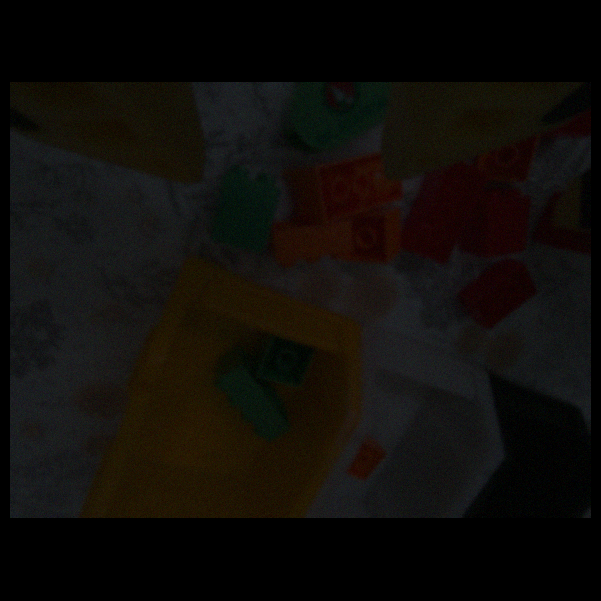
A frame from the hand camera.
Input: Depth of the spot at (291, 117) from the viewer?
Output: 0.186 meters
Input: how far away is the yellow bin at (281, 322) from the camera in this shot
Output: 0.212 meters
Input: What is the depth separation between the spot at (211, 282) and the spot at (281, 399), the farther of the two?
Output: 0.071 meters
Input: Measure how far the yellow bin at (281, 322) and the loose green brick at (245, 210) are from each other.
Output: 0.068 meters
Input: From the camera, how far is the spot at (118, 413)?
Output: 0.254 meters
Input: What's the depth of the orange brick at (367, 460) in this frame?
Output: 0.289 meters
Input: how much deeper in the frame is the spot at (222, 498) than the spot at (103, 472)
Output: 0.088 meters
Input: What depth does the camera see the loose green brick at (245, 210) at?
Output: 0.196 meters
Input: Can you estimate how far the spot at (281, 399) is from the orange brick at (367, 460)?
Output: 0.091 meters
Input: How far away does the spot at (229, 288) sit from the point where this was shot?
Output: 0.204 meters
